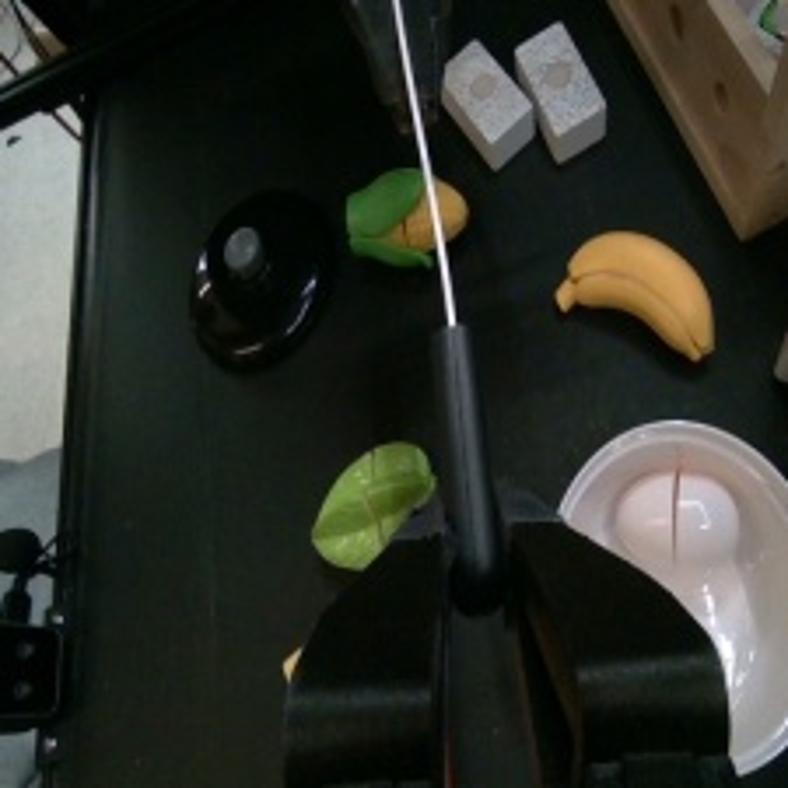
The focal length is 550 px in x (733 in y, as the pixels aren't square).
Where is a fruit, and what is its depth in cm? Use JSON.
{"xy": [639, 274], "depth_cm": 33.0}
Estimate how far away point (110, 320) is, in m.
0.44
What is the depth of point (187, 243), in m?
0.45
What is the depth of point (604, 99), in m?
0.38
